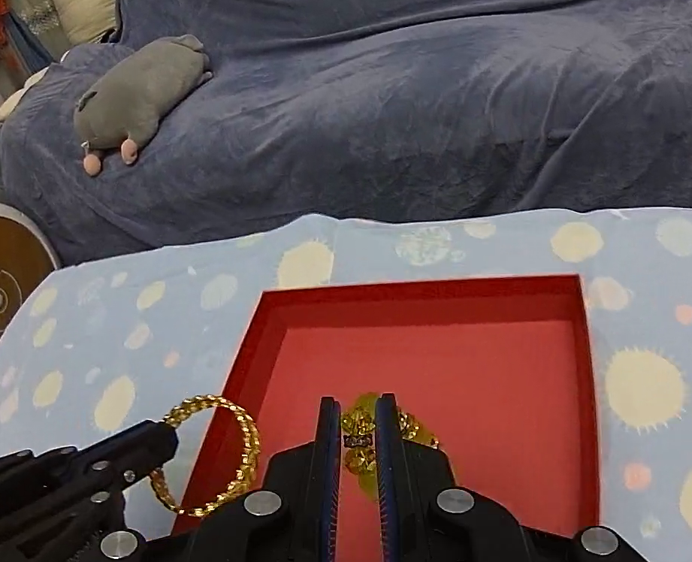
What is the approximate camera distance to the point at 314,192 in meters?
0.910

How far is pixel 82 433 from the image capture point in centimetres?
39.8

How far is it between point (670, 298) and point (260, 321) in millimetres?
329

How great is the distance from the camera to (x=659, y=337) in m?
0.283

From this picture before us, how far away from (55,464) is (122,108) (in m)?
1.047

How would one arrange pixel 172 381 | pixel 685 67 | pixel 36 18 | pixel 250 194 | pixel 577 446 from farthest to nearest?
pixel 36 18, pixel 250 194, pixel 685 67, pixel 172 381, pixel 577 446

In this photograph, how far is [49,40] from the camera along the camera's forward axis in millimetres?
1445

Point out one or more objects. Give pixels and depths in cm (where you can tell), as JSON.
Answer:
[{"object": "yellow bead bracelet", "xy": [368, 409]}, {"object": "grey plush toy", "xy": [146, 94], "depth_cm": 101.0}, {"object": "shallow red box", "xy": [590, 394], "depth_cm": 23.9}]

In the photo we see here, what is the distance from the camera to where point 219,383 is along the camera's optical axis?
0.390 meters

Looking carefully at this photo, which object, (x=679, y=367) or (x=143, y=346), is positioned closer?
(x=679, y=367)

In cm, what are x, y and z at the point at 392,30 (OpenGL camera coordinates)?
(11.2, 62.4, -103.7)

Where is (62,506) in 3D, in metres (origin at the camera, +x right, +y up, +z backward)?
(-0.092, -0.071, -0.116)

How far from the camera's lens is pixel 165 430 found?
199 millimetres

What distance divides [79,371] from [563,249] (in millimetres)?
519

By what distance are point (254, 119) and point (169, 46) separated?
0.483 meters

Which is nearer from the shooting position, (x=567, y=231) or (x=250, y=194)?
(x=567, y=231)

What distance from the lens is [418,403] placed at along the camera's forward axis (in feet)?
1.042

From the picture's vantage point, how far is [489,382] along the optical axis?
1.016ft
